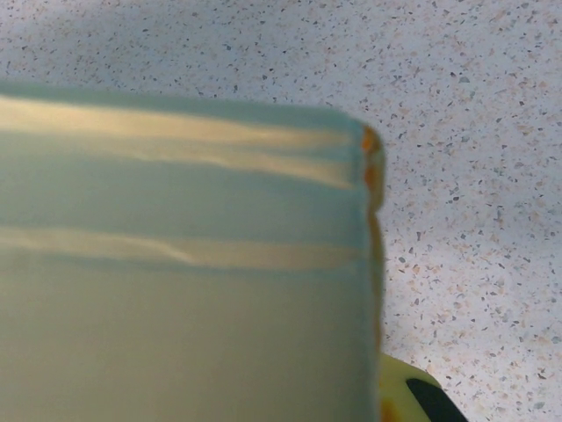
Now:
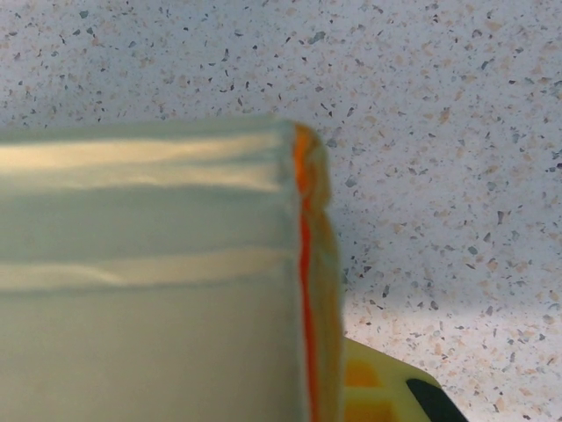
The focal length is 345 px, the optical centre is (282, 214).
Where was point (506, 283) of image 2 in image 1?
[426, 281]
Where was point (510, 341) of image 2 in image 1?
[433, 322]
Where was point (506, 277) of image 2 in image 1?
[426, 277]
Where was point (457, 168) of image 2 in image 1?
[387, 204]
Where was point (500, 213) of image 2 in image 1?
[418, 233]
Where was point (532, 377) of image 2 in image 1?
[449, 347]
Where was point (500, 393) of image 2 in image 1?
[429, 361]
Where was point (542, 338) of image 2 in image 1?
[454, 318]
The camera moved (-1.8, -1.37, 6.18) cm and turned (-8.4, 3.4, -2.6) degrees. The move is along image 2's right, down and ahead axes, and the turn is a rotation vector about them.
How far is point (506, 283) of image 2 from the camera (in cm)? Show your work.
Match in image 1: (426, 281)
Lens distortion: small
Corrected for the turn = (426, 281) rotated by (8.4, -3.4, 2.6) degrees = (398, 234)
Parallax in x = 398 − 506 = -108 px
Pixels from centre = 398 − 282 = 116 px
Depth = (focal length × move right − pixels from centre × move ahead) ÷ parallax = (345 × (-1.8) − 116 × 6.18) ÷ (-108) = (-621 − 716.88) ÷ (-108) = -1337.88 ÷ (-108) = 12.4 cm
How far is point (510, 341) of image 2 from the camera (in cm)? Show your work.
Match in image 1: (433, 322)
Lens distortion: small
Corrected for the turn = (433, 322) rotated by (8.4, -3.4, 2.6) degrees = (401, 273)
Parallax in x = 401 − 510 = -109 px
Pixels from centre = 401 − 282 = 119 px
Depth = (focal length × move right − pixels from centre × move ahead) ÷ parallax = (345 × (-1.8) − 119 × 6.18) ÷ (-109) = (-621 − 735.42) ÷ (-109) = -1356.42 ÷ (-109) = 12.4 cm
